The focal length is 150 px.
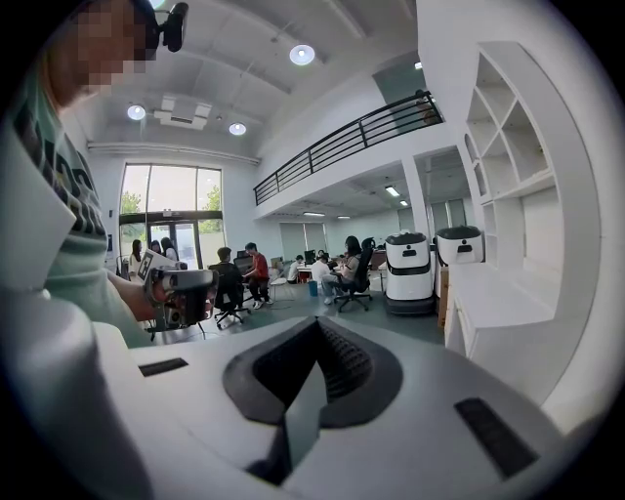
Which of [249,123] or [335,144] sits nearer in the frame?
[335,144]

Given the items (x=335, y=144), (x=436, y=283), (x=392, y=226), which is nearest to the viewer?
(x=436, y=283)

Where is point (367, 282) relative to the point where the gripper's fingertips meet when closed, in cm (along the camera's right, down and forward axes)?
(77.9, 52.8, 203.6)

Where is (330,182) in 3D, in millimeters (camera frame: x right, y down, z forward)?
(315, -1402, 3192)

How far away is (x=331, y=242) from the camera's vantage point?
742.2 cm

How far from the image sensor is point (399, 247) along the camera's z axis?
168.5cm

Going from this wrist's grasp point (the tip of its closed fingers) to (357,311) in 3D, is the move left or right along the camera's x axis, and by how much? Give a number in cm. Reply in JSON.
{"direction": "right", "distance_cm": 64.0}

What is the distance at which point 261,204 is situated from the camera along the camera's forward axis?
17.035 ft

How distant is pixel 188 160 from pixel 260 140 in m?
2.73

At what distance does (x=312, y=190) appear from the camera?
3567mm

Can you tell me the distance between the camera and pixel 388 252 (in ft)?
6.07

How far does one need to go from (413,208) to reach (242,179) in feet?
18.61

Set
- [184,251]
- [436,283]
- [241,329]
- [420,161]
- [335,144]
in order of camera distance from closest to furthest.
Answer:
1. [436,283]
2. [241,329]
3. [420,161]
4. [335,144]
5. [184,251]

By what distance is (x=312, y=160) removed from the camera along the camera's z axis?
11.582ft

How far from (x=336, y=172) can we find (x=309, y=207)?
233.5cm

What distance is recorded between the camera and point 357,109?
2.62 m

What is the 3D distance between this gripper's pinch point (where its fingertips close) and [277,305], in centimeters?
306.5

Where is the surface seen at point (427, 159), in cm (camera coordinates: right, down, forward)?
(217.5, -166.7, 228.7)

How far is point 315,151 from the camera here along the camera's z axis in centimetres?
338.2

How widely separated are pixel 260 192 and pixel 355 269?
4.82 meters

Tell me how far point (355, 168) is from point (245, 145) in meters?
4.85

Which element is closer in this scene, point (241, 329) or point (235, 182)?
point (241, 329)

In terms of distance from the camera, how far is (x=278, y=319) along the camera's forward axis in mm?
2197

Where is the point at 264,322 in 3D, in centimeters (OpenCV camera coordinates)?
(-83.1, 124.6, 212.6)

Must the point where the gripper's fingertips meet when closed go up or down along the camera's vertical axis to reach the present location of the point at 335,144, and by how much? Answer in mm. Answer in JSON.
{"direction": "up", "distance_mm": 2419}

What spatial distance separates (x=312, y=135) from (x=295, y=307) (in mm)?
4177

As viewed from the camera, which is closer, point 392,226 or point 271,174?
point 271,174
